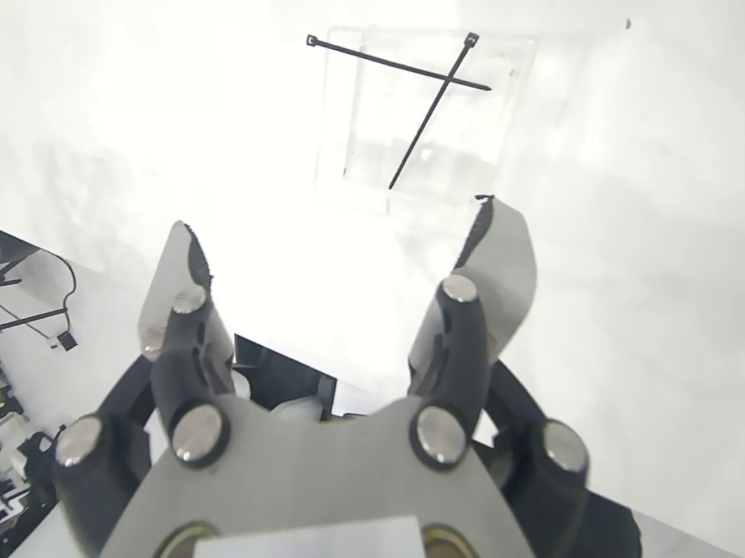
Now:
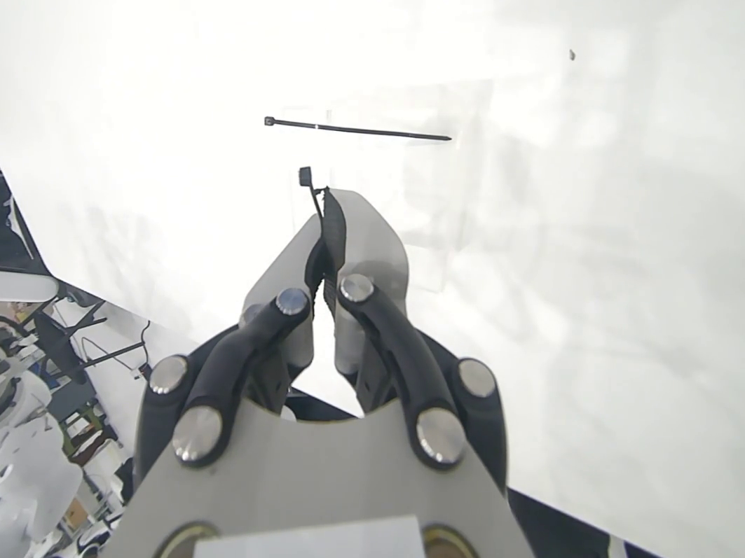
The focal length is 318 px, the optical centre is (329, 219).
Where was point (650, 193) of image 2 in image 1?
[662, 166]
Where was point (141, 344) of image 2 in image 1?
[63, 310]
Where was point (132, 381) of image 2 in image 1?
[47, 351]
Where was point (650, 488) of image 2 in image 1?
[599, 434]
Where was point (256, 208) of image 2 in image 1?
[256, 152]
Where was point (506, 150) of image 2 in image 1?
[540, 112]
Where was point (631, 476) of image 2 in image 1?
[585, 423]
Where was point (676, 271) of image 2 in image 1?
[666, 240]
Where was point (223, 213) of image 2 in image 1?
[215, 155]
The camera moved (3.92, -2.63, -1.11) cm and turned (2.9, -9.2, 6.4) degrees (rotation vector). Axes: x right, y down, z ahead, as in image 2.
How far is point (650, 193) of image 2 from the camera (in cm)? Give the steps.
Same point in image 1: (662, 166)
Lens distortion: small
With the camera's turn undone = (662, 166) rotated by (-2.9, 9.2, -6.4) degrees = (777, 126)
Shift in x = 777 - 650 = 127 px
Pixels from centre = 777 - 329 = 448 px
Depth = (focal length × move right - pixels from centre × move ahead) / shift = (318 × 3.92 - 448 × (-1.11)) / 127 = (1246.56 - (-497.28)) / 127 = 1743.84 / 127 = 13.7 cm
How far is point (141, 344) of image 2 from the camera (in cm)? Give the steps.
Same point in image 1: (63, 310)
Lens distortion: too large to triangulate
Estimated depth ≈ 247.0 cm
